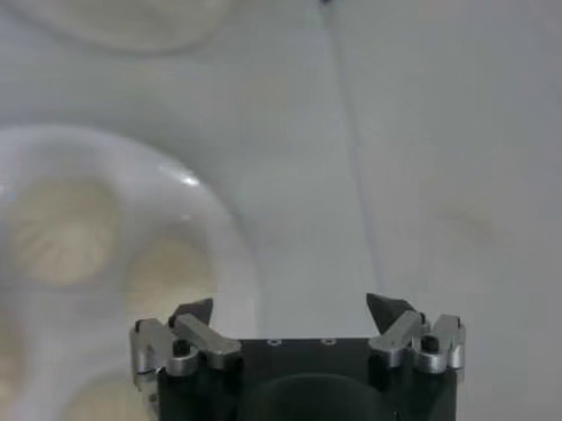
Measured point to point, point 371,201 and the baozi near 64,236 are 37.3 centimetres apart.
Straight-line distance, point 216,96 to point 339,236: 22.3 centimetres.
Looking at the baozi near 64,236 and point 364,55, what sits nearer the lens is the baozi near 64,236.
Looking through the camera, point 339,236 is about 48.0 centimetres away.
Of point 190,112 and point 66,217, the more distant from the viewpoint is point 190,112.
Point 216,96 appears at a camera distance of 41.2 centimetres.
